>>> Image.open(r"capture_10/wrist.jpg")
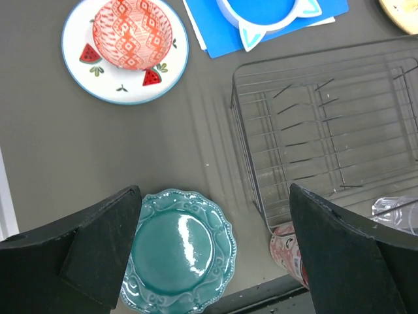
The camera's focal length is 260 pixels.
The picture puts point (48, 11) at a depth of 43.0 cm.
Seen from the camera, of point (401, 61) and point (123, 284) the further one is point (401, 61).
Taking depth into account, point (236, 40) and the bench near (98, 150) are 31.8 cm apart.
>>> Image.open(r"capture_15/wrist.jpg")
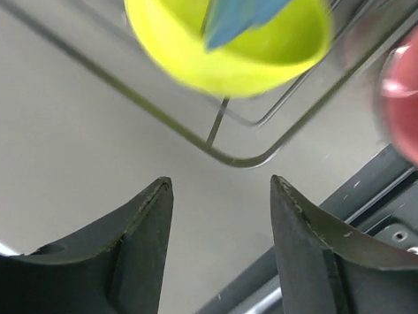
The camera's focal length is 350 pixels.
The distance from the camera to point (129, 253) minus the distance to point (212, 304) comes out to -31.4 cm.
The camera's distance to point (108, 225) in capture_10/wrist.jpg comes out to 10.6 cm.
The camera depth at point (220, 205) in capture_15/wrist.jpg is 33.0 cm.
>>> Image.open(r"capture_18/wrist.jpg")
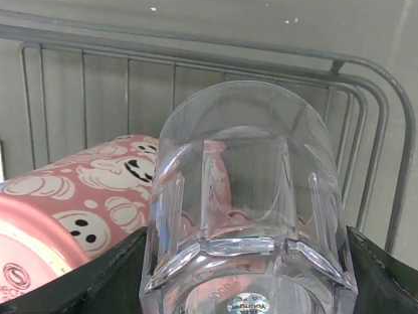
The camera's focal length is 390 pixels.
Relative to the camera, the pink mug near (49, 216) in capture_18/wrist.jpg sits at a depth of 14.5 cm.
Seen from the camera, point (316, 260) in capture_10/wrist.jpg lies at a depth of 10.9 cm.
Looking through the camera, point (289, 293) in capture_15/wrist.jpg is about 10.9 cm away.
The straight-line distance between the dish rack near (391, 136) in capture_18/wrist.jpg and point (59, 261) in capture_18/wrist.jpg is 18.2 cm.
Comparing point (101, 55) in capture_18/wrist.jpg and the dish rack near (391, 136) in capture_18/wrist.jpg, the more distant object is point (101, 55) in capture_18/wrist.jpg.
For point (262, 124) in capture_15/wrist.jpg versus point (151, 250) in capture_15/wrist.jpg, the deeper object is point (262, 124) in capture_15/wrist.jpg.
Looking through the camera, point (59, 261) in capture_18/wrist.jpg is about 14.0 cm away.
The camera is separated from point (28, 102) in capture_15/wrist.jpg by 32.1 cm.
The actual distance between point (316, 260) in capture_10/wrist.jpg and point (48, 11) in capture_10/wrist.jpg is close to 54.1 cm.
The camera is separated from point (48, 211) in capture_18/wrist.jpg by 14.7 cm.
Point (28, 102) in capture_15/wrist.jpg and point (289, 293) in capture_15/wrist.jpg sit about 30.1 cm from each other.
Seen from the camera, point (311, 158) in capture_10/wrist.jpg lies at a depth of 48.3 cm.
